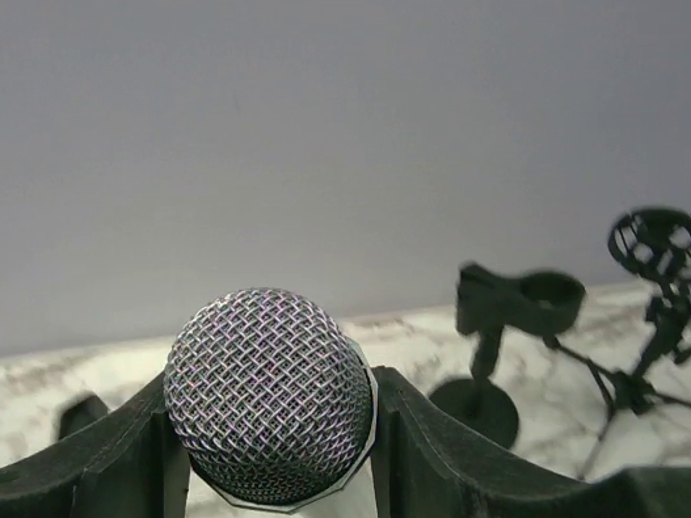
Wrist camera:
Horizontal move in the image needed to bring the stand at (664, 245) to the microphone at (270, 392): left.
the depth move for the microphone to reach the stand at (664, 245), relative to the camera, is farther
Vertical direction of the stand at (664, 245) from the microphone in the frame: up
